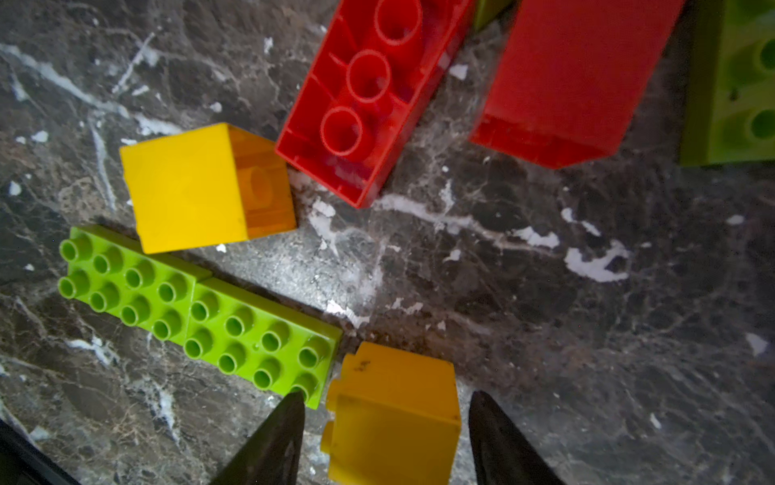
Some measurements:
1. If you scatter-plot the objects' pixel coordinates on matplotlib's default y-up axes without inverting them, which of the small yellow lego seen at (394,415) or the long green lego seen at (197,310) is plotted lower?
The long green lego
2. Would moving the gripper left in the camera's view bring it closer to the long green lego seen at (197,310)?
Yes
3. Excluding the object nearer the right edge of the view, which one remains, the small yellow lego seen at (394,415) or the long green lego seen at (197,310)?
The long green lego
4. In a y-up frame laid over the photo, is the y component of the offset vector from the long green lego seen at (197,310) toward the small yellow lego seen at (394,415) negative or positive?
Negative
